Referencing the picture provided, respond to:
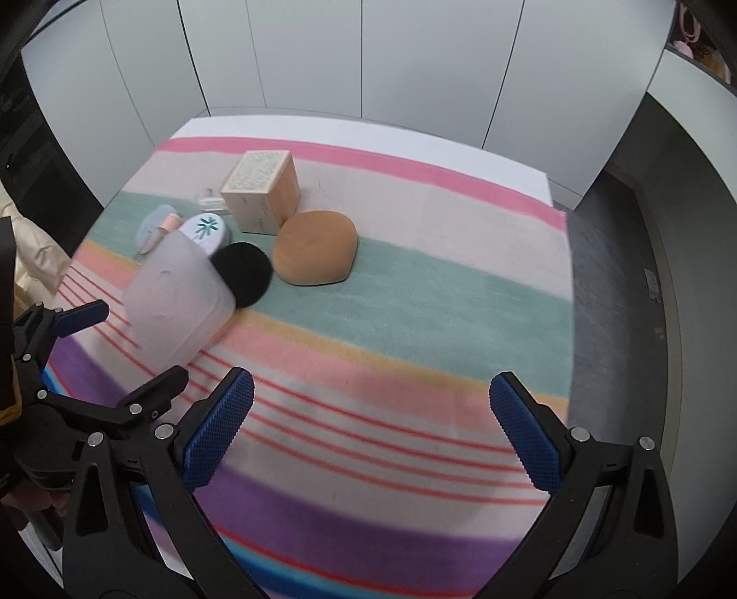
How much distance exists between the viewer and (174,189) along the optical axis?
0.254 metres

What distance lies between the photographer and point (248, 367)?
174mm

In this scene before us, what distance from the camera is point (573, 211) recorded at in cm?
87.3

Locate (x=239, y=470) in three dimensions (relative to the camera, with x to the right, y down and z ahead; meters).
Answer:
(-0.084, 0.116, 0.141)

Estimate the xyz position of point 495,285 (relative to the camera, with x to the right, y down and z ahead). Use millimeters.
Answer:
(97, -3, 203)

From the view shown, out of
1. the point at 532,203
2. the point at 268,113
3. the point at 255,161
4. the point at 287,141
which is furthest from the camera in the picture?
the point at 268,113

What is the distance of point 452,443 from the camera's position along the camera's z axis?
0.503 feet

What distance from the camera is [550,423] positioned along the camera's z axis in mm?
66

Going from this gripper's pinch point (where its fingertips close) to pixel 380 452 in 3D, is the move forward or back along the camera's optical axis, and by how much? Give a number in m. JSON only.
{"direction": "forward", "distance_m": 0.022}

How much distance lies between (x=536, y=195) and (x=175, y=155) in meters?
0.452

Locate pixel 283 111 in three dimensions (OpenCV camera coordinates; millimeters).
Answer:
(-378, -779, 1016)

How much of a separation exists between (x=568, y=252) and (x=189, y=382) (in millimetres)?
338

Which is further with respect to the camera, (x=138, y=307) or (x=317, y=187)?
(x=317, y=187)

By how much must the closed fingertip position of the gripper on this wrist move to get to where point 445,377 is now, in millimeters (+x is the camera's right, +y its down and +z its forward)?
(48, 20, 44)

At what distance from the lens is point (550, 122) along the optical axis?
0.648 metres

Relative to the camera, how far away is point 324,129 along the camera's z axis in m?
0.294

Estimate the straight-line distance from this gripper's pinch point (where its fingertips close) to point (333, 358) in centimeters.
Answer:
5.5

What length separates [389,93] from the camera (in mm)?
811

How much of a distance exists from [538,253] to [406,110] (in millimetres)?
871

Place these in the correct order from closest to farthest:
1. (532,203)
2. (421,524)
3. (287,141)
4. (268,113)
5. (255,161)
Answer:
(421,524), (255,161), (532,203), (287,141), (268,113)

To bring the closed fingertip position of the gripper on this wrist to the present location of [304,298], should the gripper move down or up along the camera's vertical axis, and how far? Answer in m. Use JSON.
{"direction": "up", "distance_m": 0.031}

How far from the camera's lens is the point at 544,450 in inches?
2.37

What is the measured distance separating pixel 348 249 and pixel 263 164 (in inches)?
3.70

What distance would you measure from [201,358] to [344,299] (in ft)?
0.375

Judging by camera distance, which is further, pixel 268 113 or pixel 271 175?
pixel 268 113

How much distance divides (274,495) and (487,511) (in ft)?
0.448
